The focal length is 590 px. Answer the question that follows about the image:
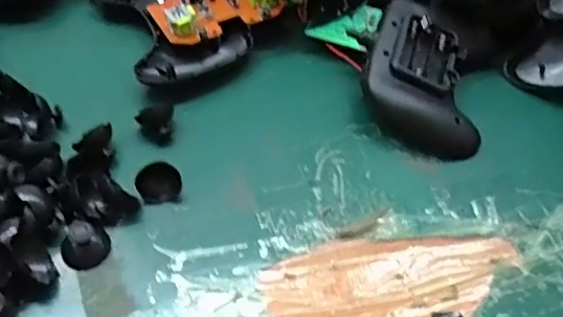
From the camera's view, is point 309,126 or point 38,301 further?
point 309,126

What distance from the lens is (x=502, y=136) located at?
0.41 m

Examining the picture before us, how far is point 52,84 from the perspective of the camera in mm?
418

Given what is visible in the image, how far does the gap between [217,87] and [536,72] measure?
0.779 ft

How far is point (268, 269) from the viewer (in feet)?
1.11

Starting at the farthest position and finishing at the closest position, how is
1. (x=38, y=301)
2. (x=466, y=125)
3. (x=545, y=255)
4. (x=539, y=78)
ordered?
(x=539, y=78) > (x=466, y=125) > (x=545, y=255) > (x=38, y=301)

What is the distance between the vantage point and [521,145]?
0.41m

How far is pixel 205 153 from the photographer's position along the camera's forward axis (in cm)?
38.4

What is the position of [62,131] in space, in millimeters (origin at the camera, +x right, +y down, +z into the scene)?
(-144, -18, 388)

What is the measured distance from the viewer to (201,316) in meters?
0.32

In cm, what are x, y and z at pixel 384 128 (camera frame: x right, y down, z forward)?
(7.0, -2.1, 40.3)

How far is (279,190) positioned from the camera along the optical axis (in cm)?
37.2

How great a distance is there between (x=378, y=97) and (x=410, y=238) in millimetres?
93

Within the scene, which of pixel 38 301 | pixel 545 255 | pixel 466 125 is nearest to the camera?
pixel 38 301

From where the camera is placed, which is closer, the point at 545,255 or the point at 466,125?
the point at 545,255

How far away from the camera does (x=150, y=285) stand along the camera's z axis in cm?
32.6

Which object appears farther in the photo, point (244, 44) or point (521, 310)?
point (244, 44)

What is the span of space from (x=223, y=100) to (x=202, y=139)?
37 millimetres

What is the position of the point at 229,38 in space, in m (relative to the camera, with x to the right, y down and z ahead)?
(-0.038, -0.089, 0.438)

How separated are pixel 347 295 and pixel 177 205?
0.373 ft

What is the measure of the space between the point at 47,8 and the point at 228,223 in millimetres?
237

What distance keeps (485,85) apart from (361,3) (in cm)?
11.0

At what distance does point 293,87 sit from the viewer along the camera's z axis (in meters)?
0.43
